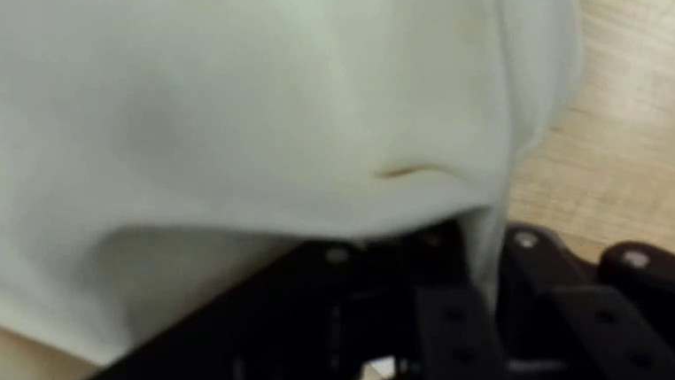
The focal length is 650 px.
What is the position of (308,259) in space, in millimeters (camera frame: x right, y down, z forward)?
(-5, 12, 118)

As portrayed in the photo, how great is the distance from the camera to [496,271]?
132 millimetres

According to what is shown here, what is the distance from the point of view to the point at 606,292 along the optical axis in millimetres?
104

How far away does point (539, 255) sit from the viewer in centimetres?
12.4

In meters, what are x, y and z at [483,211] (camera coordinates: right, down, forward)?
(0.031, 0.004, 0.140)

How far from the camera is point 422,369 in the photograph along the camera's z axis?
86 millimetres

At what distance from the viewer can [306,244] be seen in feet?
0.403

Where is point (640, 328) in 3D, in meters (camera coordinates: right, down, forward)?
(0.044, 0.020, 0.096)

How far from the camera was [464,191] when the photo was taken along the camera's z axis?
0.137 meters

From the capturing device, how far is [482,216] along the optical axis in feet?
0.446

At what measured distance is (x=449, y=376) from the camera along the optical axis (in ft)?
0.277

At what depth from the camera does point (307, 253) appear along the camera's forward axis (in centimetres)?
12.0
